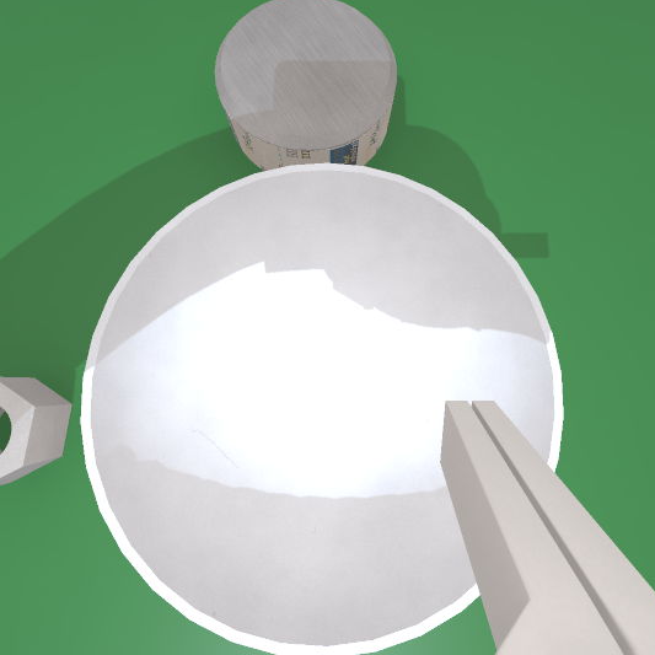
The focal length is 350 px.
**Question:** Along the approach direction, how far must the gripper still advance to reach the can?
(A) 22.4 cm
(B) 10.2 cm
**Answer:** B

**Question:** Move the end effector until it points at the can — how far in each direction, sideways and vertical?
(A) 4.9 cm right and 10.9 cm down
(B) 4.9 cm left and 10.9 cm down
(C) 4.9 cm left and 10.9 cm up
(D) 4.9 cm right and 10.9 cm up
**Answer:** C

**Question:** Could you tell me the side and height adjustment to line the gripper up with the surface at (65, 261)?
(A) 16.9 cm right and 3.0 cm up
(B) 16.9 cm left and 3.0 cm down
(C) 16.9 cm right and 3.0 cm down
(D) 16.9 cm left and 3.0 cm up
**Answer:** D

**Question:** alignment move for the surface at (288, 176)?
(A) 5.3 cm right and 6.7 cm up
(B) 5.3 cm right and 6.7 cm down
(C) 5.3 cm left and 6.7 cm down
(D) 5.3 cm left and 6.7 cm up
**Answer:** D

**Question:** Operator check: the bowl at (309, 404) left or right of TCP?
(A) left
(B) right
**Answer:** A

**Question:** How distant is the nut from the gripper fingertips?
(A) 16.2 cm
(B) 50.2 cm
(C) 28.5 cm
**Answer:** A

